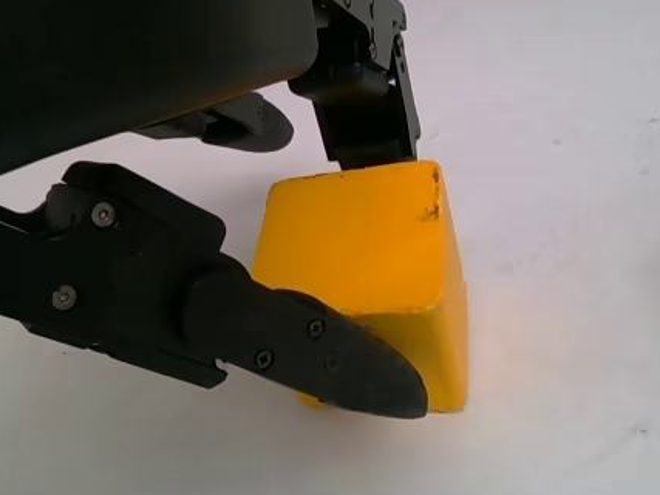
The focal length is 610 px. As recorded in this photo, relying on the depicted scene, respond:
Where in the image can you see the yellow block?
(365, 246)

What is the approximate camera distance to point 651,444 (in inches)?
5.58

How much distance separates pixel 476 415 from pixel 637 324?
46mm

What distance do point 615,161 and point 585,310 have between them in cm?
6.0

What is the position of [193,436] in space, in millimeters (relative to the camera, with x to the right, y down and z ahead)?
(-38, 52, 167)

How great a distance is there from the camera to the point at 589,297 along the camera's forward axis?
0.549ft

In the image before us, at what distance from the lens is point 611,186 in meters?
0.192

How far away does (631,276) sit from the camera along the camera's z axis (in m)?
0.169

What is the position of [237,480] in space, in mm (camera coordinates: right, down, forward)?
(-24, 59, 157)

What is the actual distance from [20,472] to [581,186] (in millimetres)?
190

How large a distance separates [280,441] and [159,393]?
0.043 m

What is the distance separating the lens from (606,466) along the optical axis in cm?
14.1

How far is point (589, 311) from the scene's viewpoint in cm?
16.5

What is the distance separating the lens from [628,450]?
0.466ft

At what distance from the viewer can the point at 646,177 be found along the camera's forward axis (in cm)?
19.2
